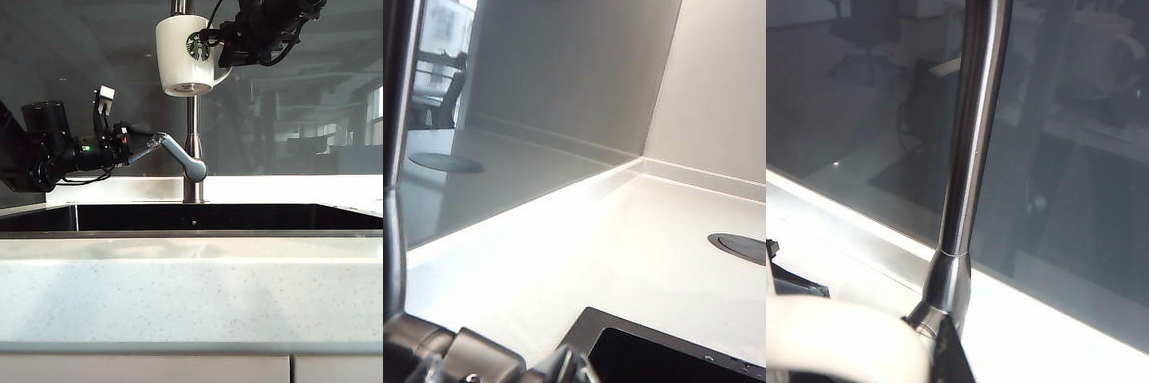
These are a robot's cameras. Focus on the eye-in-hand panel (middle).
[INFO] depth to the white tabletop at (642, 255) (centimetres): 62.3
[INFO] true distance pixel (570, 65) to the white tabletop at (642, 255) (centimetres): 27.4
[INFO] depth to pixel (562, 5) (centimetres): 51.3
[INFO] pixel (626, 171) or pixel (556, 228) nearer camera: pixel (556, 228)
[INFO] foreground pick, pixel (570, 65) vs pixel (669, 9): pixel (570, 65)
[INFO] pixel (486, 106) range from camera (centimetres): 40.6
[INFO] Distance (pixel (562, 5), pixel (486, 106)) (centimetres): 18.4
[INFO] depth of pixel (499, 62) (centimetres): 40.7
